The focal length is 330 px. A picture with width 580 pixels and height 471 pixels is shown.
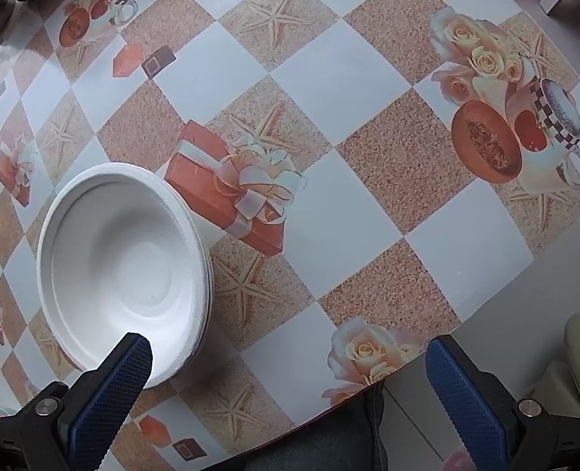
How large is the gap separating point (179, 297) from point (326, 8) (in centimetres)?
22.8

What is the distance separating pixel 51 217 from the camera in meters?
0.188

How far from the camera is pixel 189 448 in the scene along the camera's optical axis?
9.05 inches

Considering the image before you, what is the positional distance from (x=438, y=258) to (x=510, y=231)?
53 millimetres

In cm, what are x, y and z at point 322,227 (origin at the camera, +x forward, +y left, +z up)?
(20.5, -2.0, 0.5)

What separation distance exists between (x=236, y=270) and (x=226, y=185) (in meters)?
0.057

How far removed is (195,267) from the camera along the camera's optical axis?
0.174 metres

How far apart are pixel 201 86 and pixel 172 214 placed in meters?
0.106

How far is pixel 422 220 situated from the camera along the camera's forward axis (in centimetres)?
19.2

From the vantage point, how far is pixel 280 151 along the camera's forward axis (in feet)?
0.685

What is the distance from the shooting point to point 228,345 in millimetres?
221

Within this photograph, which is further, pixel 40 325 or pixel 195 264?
pixel 40 325

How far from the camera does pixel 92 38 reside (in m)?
0.239

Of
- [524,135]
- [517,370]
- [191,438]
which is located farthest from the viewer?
[517,370]

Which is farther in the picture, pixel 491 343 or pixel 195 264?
pixel 491 343

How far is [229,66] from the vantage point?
213 mm

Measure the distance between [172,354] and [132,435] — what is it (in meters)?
0.145

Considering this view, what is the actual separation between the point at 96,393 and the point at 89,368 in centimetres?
14.4

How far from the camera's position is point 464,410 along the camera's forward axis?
0.253 feet

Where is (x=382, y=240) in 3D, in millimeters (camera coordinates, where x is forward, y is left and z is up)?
(198, -56, -3)

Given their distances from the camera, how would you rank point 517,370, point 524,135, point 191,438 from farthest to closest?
point 517,370
point 191,438
point 524,135

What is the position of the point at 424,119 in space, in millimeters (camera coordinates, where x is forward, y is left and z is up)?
(187, -84, 73)

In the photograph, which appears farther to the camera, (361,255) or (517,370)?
(517,370)
